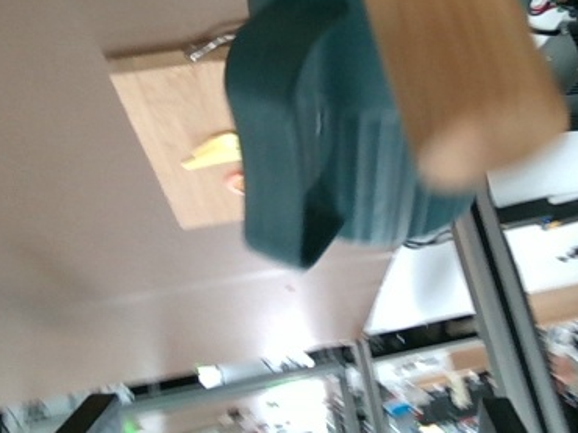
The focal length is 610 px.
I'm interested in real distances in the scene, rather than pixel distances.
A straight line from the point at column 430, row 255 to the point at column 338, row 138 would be 1.064 metres long.
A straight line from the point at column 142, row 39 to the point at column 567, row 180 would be 0.733 metres long.
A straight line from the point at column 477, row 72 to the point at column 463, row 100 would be 0.005 metres long.
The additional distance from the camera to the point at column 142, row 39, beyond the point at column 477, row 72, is 0.390 metres.
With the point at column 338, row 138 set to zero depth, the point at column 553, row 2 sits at 0.348 metres.
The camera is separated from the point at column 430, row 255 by 1.171 metres.
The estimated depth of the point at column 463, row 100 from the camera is 0.085 metres.
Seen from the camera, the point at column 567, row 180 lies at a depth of 0.940 metres.
